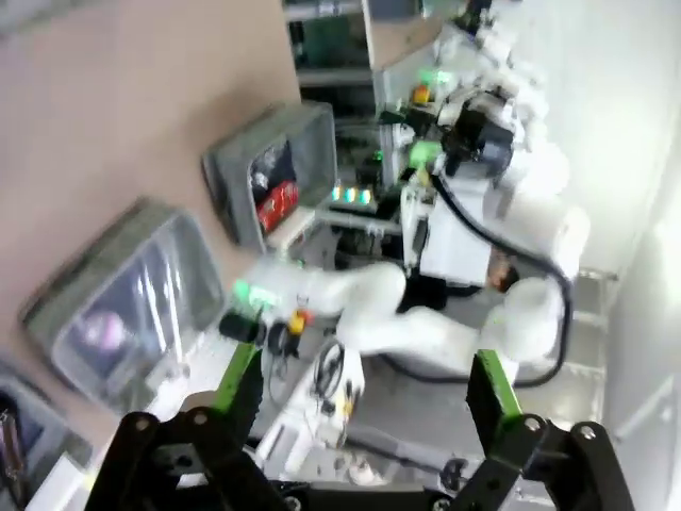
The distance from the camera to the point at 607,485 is 7 centimeters.
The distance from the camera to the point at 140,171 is 54 centimeters.
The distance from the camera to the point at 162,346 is 63 centimeters.
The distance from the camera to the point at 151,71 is 52 centimeters.
